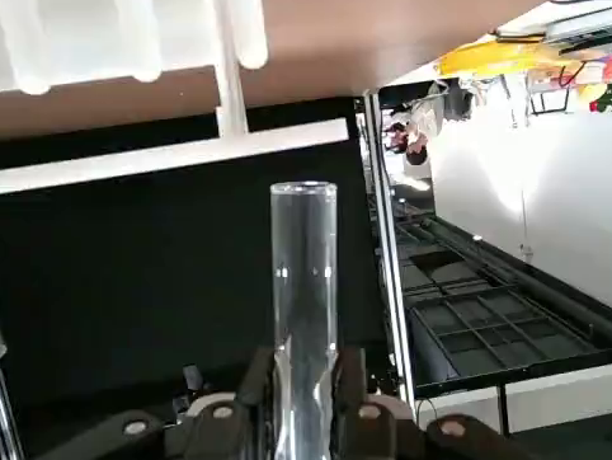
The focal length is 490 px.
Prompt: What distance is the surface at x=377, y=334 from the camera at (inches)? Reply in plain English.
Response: Looking through the camera, the surface at x=377, y=334 is about 58.4 inches away.

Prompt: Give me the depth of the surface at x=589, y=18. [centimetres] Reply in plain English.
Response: The surface at x=589, y=18 lies at roughly 57.0 centimetres from the camera.

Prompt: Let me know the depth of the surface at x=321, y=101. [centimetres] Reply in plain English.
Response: The surface at x=321, y=101 lies at roughly 138.9 centimetres from the camera.

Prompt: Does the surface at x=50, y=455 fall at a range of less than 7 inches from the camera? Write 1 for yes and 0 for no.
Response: 1

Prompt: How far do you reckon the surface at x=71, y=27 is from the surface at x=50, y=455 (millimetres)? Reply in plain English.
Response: Going straight from the surface at x=71, y=27 to the surface at x=50, y=455 covers 135 millimetres.

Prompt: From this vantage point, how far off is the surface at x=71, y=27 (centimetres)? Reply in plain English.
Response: Seen from the camera, the surface at x=71, y=27 lies at a depth of 16.9 centimetres.

